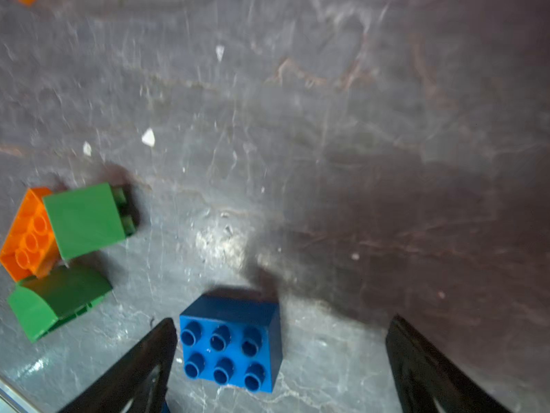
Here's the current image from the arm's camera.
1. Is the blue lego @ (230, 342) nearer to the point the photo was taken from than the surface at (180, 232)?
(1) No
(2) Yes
(2)
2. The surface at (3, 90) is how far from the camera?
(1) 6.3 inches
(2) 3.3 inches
(1)
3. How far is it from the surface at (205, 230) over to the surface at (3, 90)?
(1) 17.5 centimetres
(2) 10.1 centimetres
(1)
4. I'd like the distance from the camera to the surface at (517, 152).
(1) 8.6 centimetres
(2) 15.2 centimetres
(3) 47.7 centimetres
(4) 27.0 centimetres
(1)
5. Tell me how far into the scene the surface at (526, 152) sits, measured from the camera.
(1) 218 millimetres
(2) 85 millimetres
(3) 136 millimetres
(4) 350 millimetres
(2)
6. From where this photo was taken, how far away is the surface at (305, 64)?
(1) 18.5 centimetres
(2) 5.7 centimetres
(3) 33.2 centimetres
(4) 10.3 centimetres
(4)
